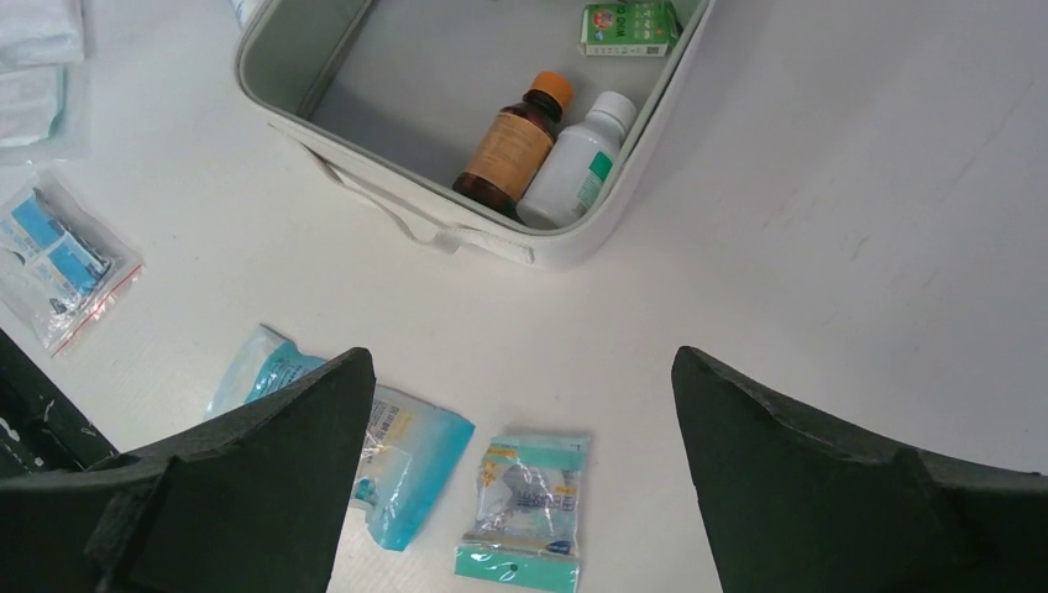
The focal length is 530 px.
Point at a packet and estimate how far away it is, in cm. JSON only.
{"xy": [518, 549], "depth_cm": 33.1}
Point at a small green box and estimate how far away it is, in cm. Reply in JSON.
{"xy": [627, 27], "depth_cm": 36.9}
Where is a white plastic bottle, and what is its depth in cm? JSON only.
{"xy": [557, 200], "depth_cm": 32.8}
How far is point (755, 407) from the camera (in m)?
0.098
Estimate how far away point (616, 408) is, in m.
0.351
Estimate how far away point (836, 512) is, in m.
0.072
